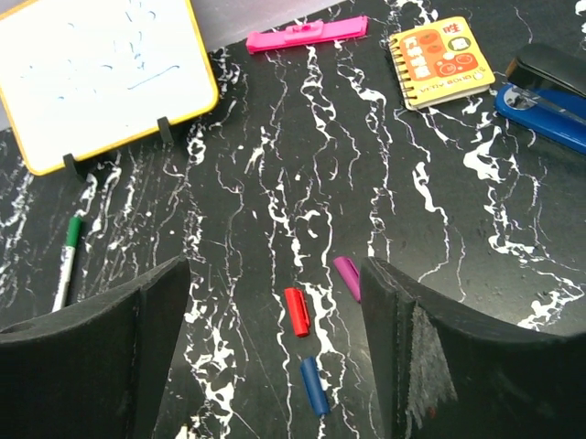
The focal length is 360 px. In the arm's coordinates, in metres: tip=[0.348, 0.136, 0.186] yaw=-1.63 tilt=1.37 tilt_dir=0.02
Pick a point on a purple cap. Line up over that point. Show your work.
Purple cap: pixel (349, 272)
Where the gripper would land: (357, 332)
Gap right in the picture ≈ 0.000 m
Gap up in the picture ≈ 0.048 m
Picture right, in the arm's axes = (cos(yaw), sin(yaw)) = (cos(-1.63), sin(-1.63)) = (-0.059, -0.998)
Picture up, in the arm's axes = (-sin(yaw), cos(yaw)) = (0.998, -0.059)
Move = gap right × picture right + gap up × picture up = 0.000 × (-0.059, -0.998) + 0.048 × (0.998, -0.059) = (0.048, -0.003) m
Target = tip + move = (0.348, 0.136) + (0.048, -0.003) = (0.396, 0.133) m
Length of the move = √(0.048² + (-0.003)²) = 0.048 m
Lined up already (within 0.02 m)? 0.048 ≥ 0.02, so no
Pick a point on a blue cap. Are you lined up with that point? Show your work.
Blue cap: pixel (316, 393)
Where the gripper would land: (357, 332)
Gap right in the picture ≈ -0.033 m
Gap up in the picture ≈ -0.045 m
Picture right, in the arm's axes = (cos(yaw), sin(yaw)) = (cos(-1.63), sin(-1.63)) = (-0.059, -0.998)
Picture up, in the arm's axes = (-sin(yaw), cos(yaw)) = (0.998, -0.059)
Move = gap right × picture right + gap up × picture up = -0.033 × (-0.059, -0.998) + (-0.045) × (0.998, -0.059) = (-0.043, 0.036) m
Target = tip + move = (0.348, 0.136) + (-0.043, 0.036) = (0.305, 0.172) m
Length of the move = √((-0.043)² + 0.036²) = 0.056 m
Lined up (within 0.02 m)? 0.056 ≥ 0.02, so no
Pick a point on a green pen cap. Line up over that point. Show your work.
Green pen cap: pixel (76, 221)
Where the gripper would land: (357, 332)
Gap right in the picture ≈ -0.342 m
Gap up in the picture ≈ 0.159 m
Picture right, in the arm's axes = (cos(yaw), sin(yaw)) = (cos(-1.63), sin(-1.63)) = (-0.059, -0.998)
Picture up, in the arm's axes = (-sin(yaw), cos(yaw)) = (0.998, -0.059)
Move = gap right × picture right + gap up × picture up = -0.342 × (-0.059, -0.998) + 0.159 × (0.998, -0.059) = (0.179, 0.332) m
Target = tip + move = (0.348, 0.136) + (0.179, 0.332) = (0.527, 0.468) m
Length of the move = √(0.179² + 0.332²) = 0.377 m
Lined up already (within 0.02 m)? 0.377 ≥ 0.02, so no
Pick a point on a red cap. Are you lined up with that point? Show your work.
Red cap: pixel (296, 301)
Where the gripper would land: (357, 332)
Gap right in the picture ≈ -0.049 m
Gap up in the picture ≈ 0.028 m
Picture right, in the arm's axes = (cos(yaw), sin(yaw)) = (cos(-1.63), sin(-1.63)) = (-0.059, -0.998)
Picture up, in the arm's axes = (-sin(yaw), cos(yaw)) = (0.998, -0.059)
Move = gap right × picture right + gap up × picture up = -0.049 × (-0.059, -0.998) + 0.028 × (0.998, -0.059) = (0.031, 0.047) m
Target = tip + move = (0.348, 0.136) + (0.031, 0.047) = (0.379, 0.183) m
Length of the move = √(0.031² + 0.047²) = 0.056 m
Lined up (within 0.02 m)? 0.056 ≥ 0.02, so no
